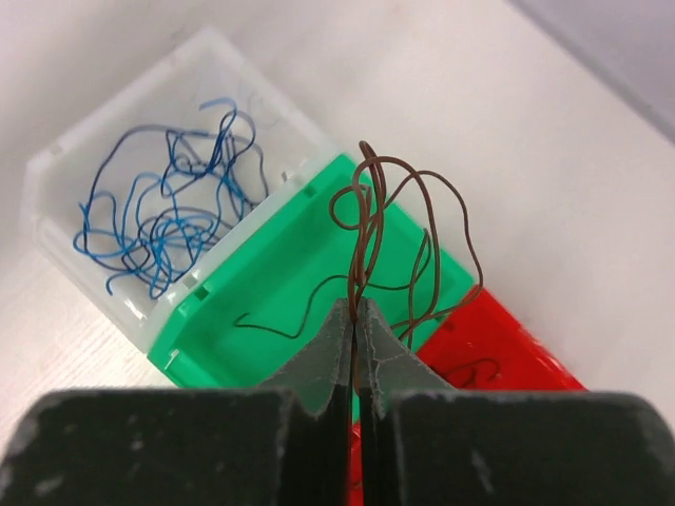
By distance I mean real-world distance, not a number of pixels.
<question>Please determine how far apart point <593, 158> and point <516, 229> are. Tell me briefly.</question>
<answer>I'd say 10.7 cm.</answer>
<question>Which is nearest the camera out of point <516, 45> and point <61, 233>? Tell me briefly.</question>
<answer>Point <61, 233> is nearer.</answer>
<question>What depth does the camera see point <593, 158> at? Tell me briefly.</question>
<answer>That's 40.5 cm.</answer>
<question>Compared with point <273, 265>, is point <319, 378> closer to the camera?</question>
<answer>Yes.</answer>
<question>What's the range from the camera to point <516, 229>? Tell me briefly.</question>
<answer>I'd estimate 38.4 cm.</answer>
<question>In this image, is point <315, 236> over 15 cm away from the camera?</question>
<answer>Yes.</answer>
